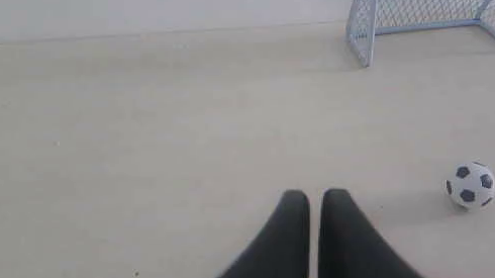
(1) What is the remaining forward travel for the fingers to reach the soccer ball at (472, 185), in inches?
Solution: 8.8 inches
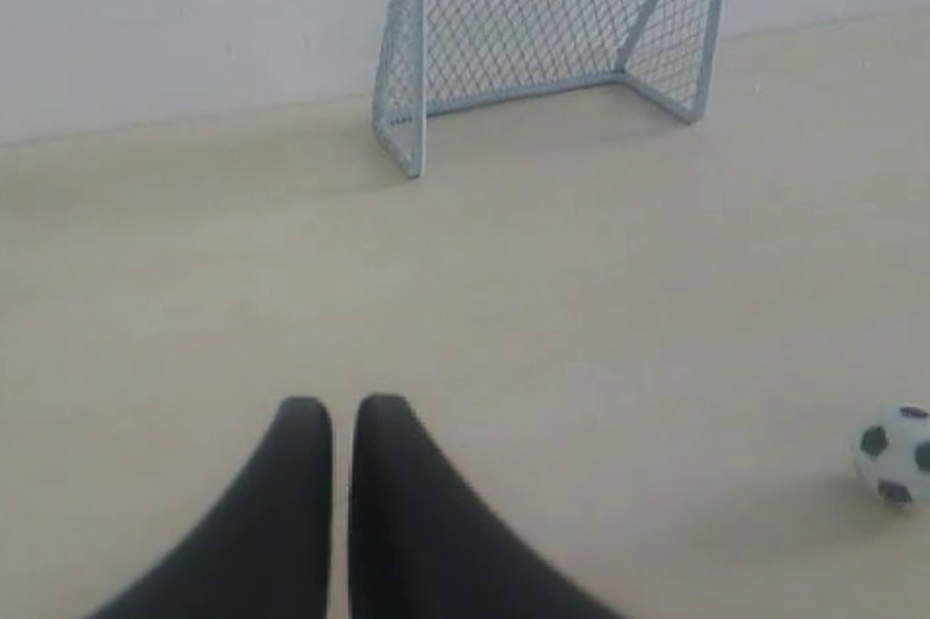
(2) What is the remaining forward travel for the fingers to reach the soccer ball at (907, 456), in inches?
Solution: 7.6 inches
